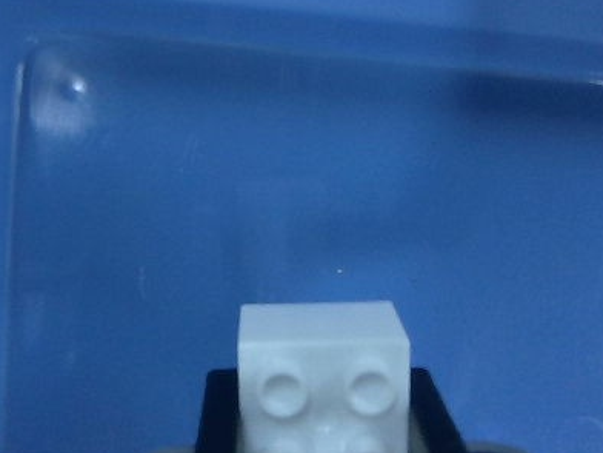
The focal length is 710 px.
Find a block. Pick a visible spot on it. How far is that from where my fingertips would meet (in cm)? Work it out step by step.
Where the fingertips would meet: at (316, 413), depth: about 16.0 cm
Block: at (323, 369), depth: about 13.8 cm
Ahead = object depth - fingertip depth = 13.8 - 16.0 = -2.2 cm
Right of the fingertips: about 0.0 cm
Down from the fingertips: about -1.7 cm
Distance = sqrt(ahead^2 + right^2 + down^2) = sqrt((-2.2)^2 + 0.0^2 + (-1.7)^2) = 2.8 cm
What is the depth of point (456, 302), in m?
0.210
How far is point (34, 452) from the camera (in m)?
0.212
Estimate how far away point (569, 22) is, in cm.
16.6
